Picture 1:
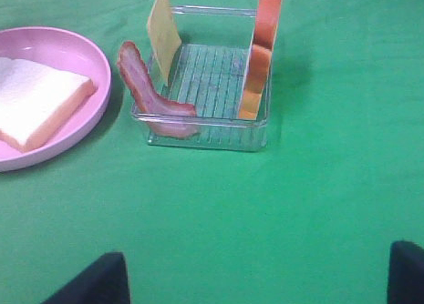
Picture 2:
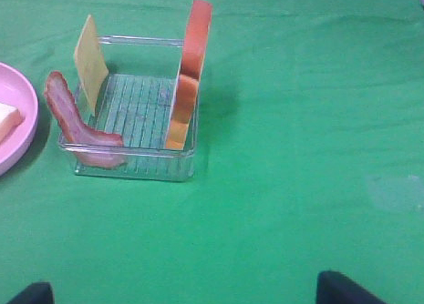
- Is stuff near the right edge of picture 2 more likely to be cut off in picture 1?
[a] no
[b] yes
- b
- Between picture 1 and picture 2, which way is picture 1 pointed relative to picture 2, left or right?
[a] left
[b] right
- a
